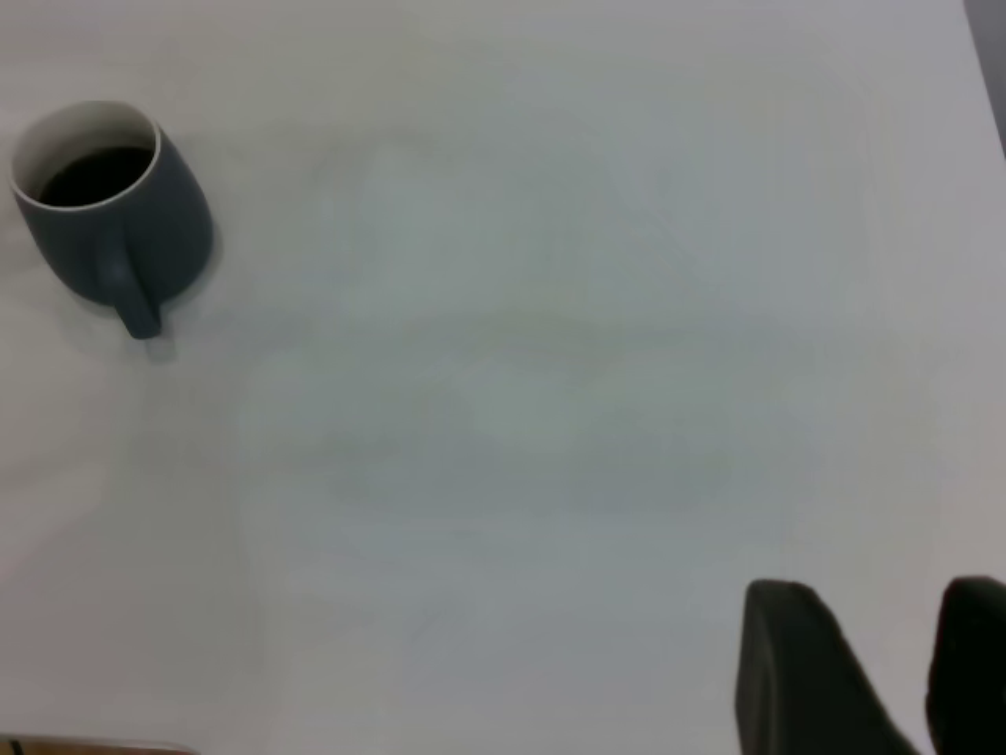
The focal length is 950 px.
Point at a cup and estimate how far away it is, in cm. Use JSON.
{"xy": [112, 214], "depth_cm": 49.7}
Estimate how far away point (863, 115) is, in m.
0.651
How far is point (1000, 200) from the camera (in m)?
0.616
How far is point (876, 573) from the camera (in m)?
0.489
